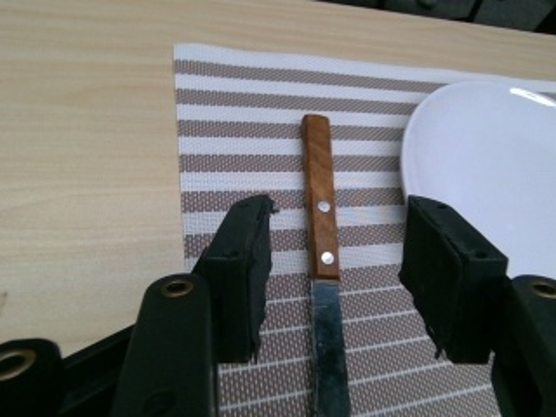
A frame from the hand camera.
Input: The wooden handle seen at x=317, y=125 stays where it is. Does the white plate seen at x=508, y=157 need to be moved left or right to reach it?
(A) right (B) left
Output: B
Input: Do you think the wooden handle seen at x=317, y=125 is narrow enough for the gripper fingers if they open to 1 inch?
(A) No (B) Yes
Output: B
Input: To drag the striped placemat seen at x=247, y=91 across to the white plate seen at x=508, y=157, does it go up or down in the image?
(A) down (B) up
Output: A
